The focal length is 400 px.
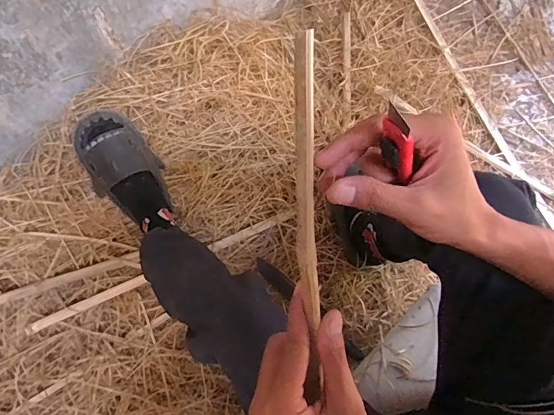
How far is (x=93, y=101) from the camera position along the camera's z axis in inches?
32.86

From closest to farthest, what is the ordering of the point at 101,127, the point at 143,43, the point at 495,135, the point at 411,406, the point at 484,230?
1. the point at 484,230
2. the point at 411,406
3. the point at 101,127
4. the point at 143,43
5. the point at 495,135

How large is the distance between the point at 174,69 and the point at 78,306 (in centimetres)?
54.3

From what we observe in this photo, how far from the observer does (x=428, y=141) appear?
0.267m

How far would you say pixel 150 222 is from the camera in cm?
78.1

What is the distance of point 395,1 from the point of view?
1.122 metres

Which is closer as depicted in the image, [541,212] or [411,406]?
[411,406]

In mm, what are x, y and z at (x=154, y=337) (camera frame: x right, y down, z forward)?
(-254, 269, 851)

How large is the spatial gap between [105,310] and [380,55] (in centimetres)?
91.8

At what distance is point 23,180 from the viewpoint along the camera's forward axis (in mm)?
837

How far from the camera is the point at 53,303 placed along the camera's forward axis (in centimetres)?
86.6

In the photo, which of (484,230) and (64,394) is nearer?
(484,230)

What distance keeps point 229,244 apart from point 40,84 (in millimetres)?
487

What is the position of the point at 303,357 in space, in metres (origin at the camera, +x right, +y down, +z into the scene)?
(0.020, 0.110, 0.296)

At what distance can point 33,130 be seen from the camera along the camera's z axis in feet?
2.704

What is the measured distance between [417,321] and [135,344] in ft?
1.842

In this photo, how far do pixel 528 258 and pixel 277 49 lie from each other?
822mm

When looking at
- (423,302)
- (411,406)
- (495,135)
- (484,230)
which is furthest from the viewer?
(495,135)

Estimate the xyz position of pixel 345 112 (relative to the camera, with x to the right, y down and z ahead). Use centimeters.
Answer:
(17.0, -23.4, 96.7)

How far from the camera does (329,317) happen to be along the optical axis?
0.304m

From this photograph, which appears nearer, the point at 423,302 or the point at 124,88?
the point at 423,302

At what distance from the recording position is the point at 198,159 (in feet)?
3.054

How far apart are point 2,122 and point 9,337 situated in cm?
43.8
